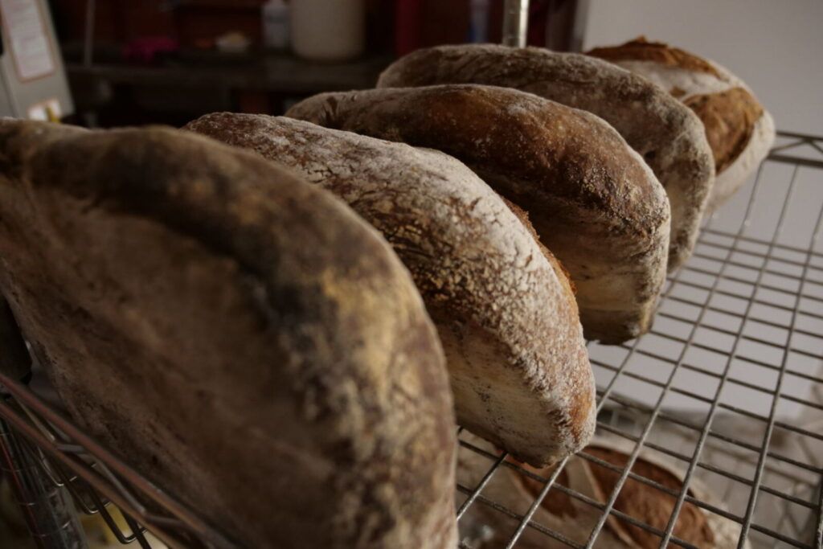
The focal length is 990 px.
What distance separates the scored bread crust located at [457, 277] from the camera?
The scored bread crust located at [457, 277] sits about 51.1 cm away.
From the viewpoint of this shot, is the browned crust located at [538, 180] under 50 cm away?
No
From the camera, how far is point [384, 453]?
Point [384, 453] sits about 40.8 cm away.
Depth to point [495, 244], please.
Somewhere near 52.1 cm.
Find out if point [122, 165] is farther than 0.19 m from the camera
Yes
